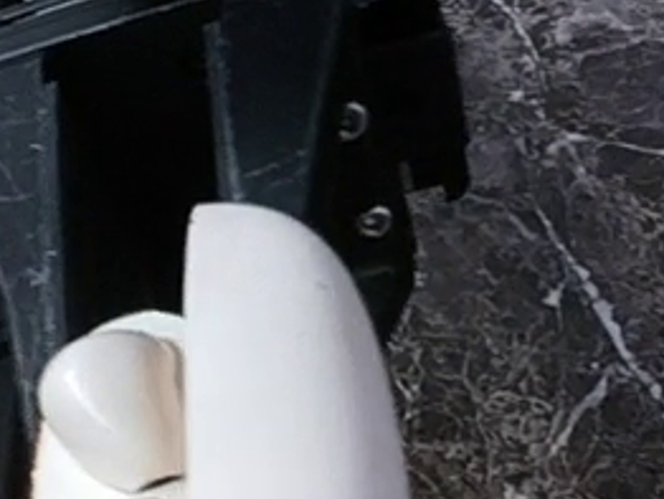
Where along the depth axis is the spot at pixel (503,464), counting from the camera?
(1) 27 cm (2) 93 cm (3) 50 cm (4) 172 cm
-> 1
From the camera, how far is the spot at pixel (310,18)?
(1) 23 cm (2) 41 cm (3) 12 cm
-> 3
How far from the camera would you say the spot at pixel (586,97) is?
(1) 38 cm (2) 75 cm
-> 1
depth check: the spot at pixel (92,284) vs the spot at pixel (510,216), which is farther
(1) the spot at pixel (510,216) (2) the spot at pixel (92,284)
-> 1
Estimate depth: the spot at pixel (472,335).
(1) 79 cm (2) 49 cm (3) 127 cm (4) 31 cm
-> 4
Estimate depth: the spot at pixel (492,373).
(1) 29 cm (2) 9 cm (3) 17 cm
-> 1
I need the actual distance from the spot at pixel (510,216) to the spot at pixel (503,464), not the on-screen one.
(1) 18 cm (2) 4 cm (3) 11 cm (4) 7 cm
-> 3
